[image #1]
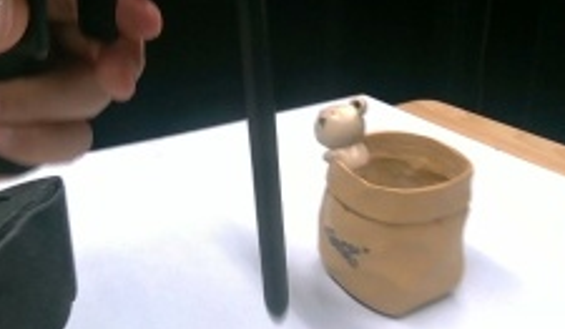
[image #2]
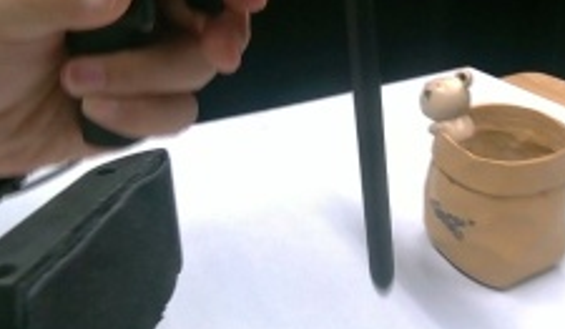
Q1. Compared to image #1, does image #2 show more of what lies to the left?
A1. yes

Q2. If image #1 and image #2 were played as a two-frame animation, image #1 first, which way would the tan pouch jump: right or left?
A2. right

